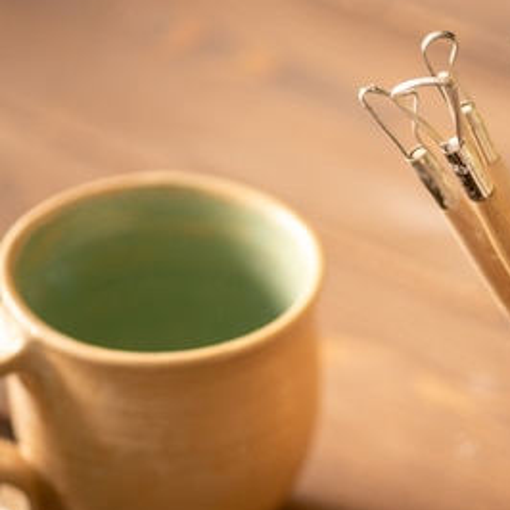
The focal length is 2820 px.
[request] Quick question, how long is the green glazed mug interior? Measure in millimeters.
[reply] approx. 96 mm
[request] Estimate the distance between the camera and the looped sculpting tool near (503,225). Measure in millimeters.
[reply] approx. 770 mm
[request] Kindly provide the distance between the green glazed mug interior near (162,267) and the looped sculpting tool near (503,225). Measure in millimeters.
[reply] approx. 179 mm
